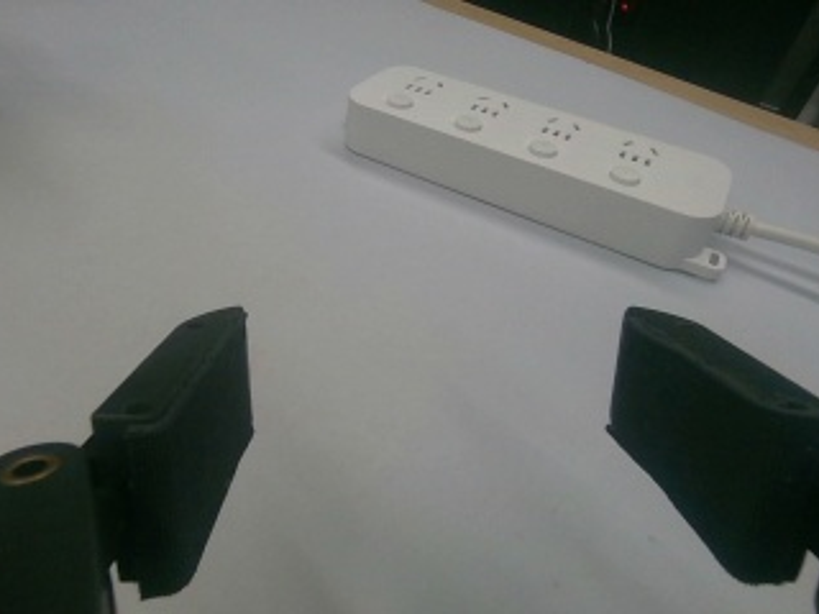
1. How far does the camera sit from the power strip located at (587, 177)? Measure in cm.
26 cm
